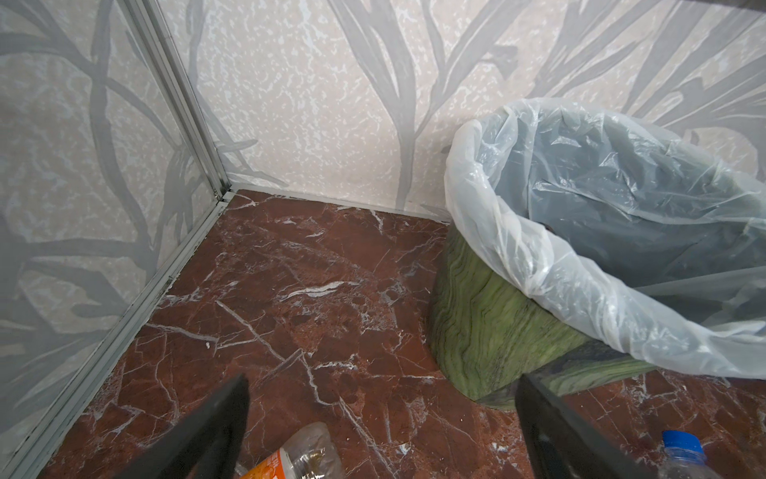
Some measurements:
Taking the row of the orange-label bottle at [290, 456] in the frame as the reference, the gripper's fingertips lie above it.
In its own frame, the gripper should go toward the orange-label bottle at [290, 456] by 85 millimetres left and 200 millimetres down.
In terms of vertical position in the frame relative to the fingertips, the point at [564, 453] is further down.
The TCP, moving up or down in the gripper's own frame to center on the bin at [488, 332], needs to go 85 millimetres down.
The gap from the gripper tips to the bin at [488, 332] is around 170 millimetres.
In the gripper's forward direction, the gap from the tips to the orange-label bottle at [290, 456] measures 81 millimetres.
